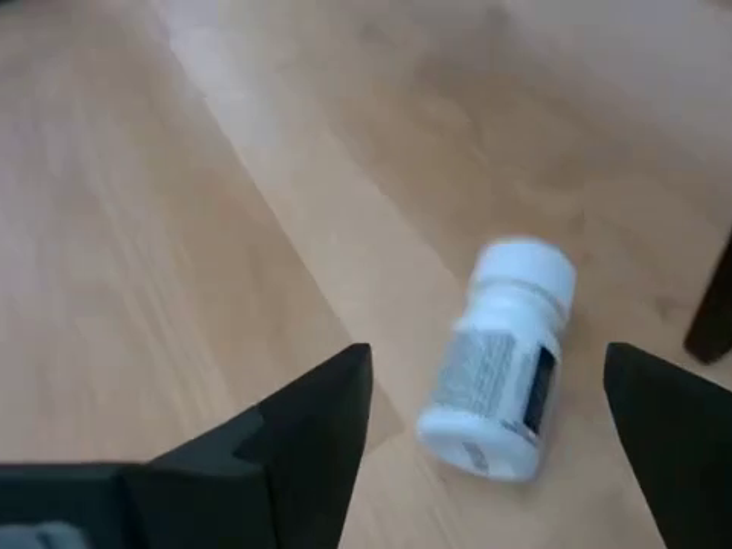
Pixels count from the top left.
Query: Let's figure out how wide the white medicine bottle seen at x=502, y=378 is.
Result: Roughly 1.2 inches.
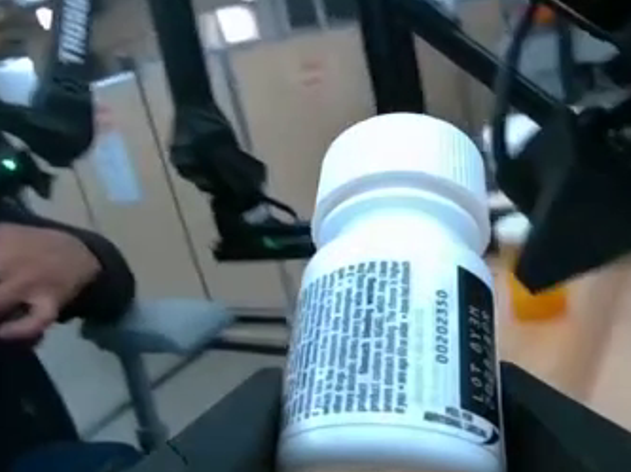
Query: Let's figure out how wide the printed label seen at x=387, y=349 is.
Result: Roughly 1.2 inches.
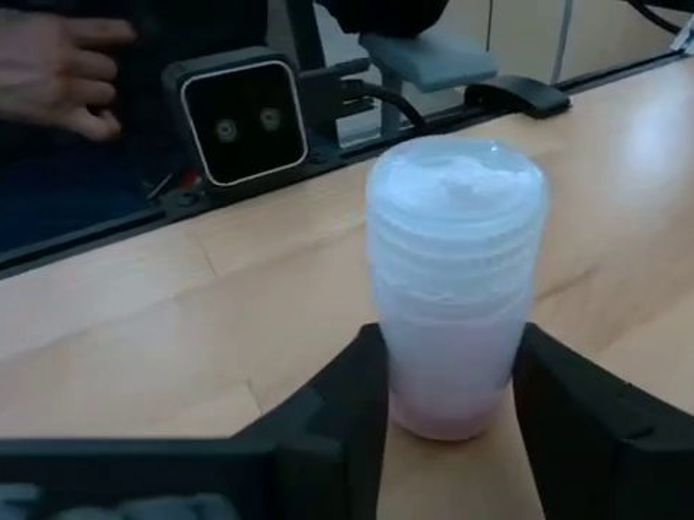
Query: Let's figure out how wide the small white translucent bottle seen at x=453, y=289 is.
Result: Roughly 1.2 inches.
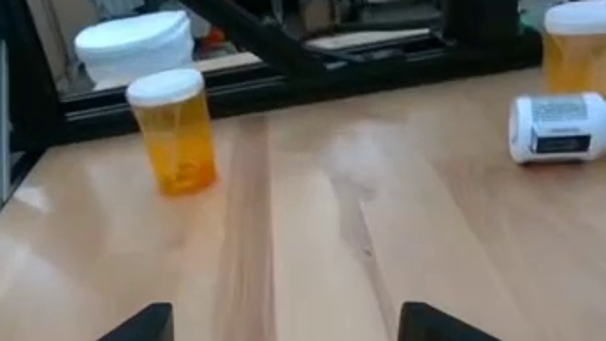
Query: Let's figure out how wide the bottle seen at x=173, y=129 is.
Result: Roughly 1.6 inches.
